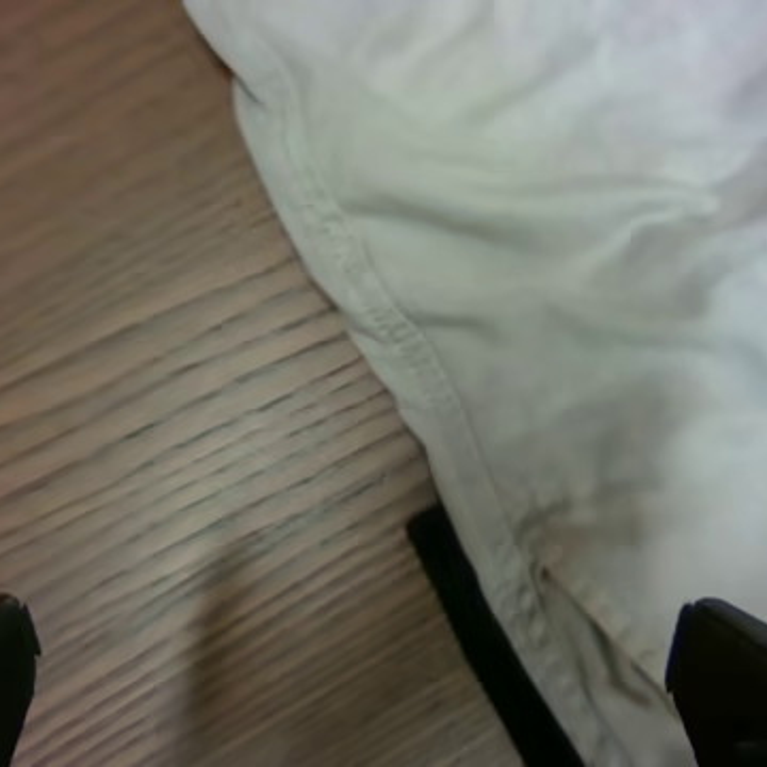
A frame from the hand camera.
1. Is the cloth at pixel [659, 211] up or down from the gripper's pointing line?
The gripper should go up.
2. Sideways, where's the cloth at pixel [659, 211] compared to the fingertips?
Close to 0.07 m right.
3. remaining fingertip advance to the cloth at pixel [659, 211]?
0.10 m in the pointing direction.
